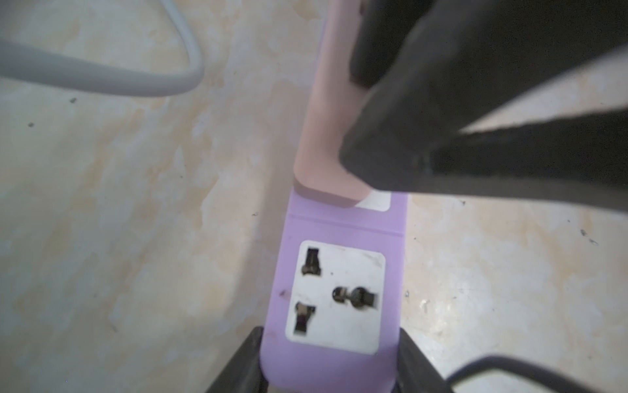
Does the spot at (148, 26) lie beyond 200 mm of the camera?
no
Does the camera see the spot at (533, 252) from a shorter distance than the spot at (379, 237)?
no
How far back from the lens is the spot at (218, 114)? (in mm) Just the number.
120
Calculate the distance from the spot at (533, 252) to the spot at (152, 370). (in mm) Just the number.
190
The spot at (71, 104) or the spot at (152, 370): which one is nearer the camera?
spot at (152, 370)
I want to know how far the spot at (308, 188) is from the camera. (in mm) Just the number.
73
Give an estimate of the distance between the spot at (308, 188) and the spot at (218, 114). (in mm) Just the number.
81
